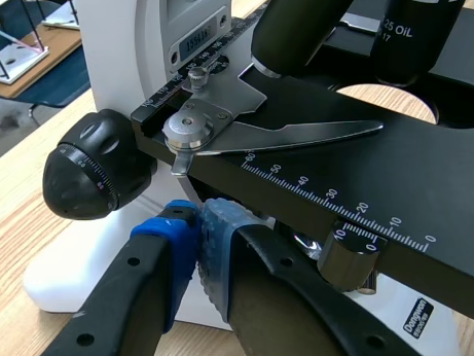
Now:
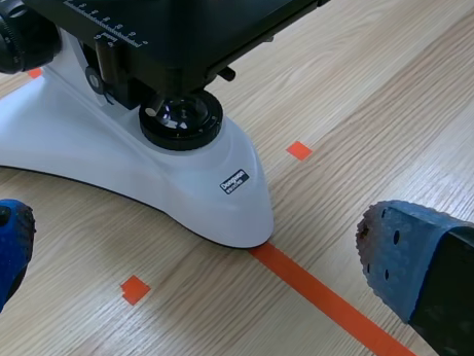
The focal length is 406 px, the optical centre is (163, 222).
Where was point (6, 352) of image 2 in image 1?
out of view
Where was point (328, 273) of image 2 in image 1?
out of view
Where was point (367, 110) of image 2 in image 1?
out of view
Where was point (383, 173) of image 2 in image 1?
out of view
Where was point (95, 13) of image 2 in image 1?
[306, 184]
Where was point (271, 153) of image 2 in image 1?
hidden
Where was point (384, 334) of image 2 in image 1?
out of view
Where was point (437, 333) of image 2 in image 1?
on the gripper
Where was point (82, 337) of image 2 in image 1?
out of view
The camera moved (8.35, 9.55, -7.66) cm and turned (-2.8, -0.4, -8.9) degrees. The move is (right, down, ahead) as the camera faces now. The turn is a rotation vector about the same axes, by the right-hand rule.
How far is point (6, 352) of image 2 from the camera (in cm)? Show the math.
Same point in image 1: out of view, so can't triangulate
Estimated depth ≈ 29.5 cm
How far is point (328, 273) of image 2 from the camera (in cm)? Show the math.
Same point in image 1: out of view, so can't triangulate
Estimated depth ≈ 32.2 cm
